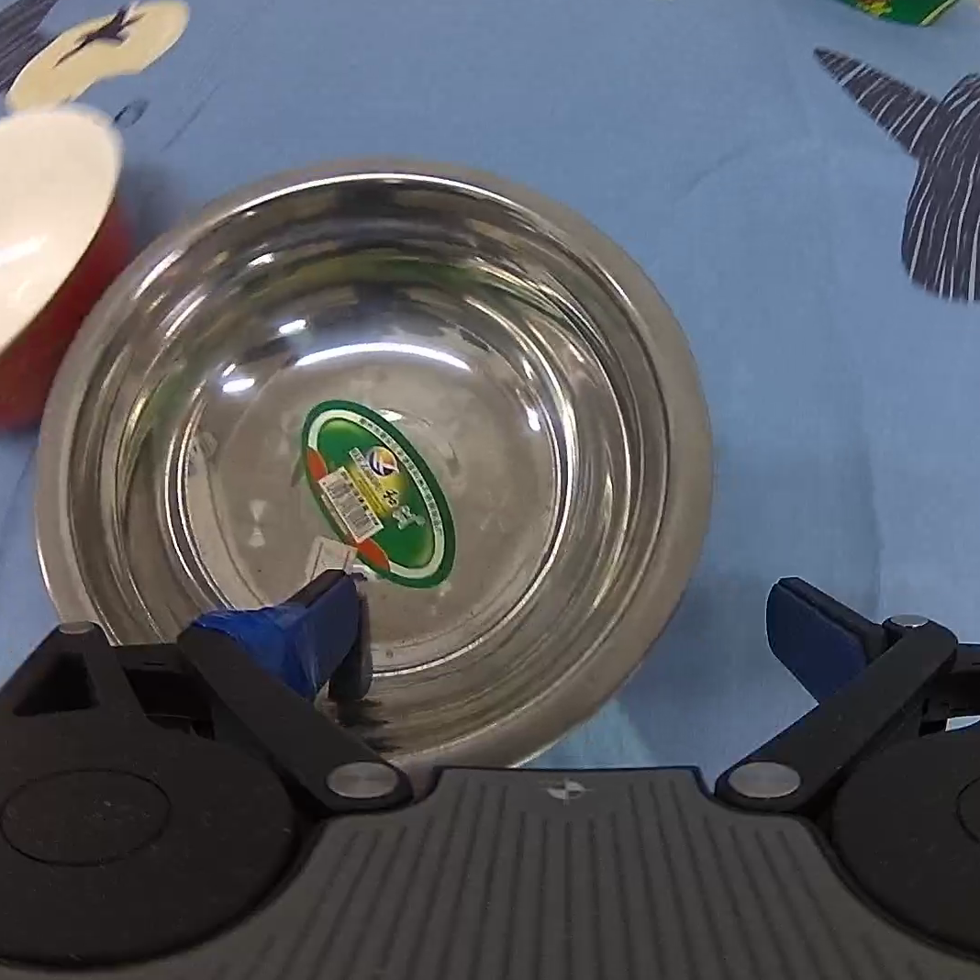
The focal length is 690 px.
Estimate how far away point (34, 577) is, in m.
0.143
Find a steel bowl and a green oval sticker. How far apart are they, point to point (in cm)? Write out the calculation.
Steel bowl: at (409, 376), depth ≈ 15.8 cm
Green oval sticker: at (373, 484), depth ≈ 14.7 cm
Offset in the image plane ≈ 2.5 cm
Depth offset = 15.8 - 14.7 = 1.1 cm
Distance = √(offset in the image plane² + depth offset²) = √(2.5² + 1.1²) = 2.7 cm
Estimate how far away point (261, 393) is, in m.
0.148
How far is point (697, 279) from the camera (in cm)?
21.3
